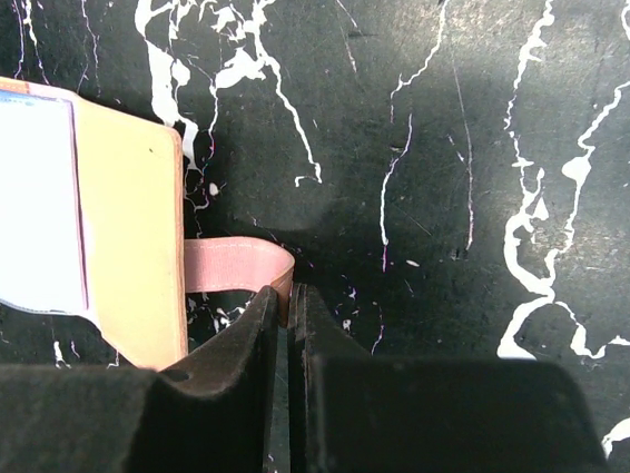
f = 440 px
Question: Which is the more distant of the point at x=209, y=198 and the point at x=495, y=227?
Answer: the point at x=209, y=198

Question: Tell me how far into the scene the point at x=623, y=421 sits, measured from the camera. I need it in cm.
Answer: 14.7 cm

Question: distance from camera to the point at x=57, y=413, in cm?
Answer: 3.1 cm

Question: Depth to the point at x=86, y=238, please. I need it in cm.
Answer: 17.4 cm

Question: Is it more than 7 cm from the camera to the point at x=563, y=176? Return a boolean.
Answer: true

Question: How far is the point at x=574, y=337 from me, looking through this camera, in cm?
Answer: 14.4 cm

